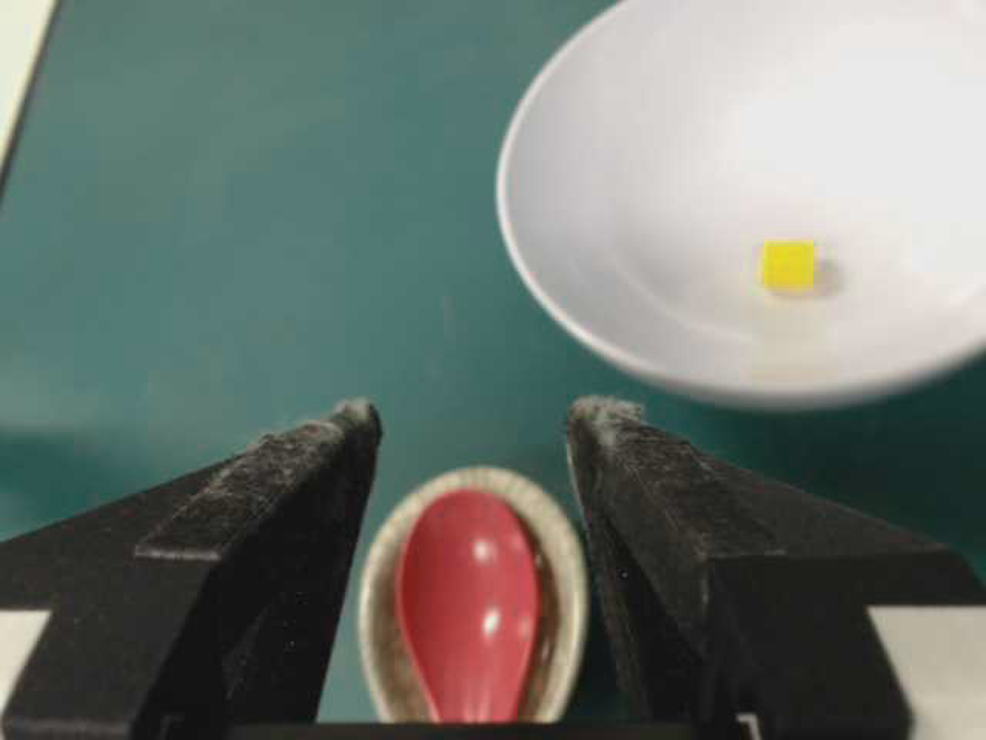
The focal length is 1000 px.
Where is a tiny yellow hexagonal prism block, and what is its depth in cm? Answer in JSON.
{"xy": [789, 261], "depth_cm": 29.4}
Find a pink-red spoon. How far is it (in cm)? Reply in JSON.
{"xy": [467, 577], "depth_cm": 26.8}
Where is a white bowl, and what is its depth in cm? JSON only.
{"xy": [694, 131], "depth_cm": 32.9}
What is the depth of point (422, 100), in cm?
40.9
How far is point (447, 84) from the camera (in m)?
0.41
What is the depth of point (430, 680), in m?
0.26
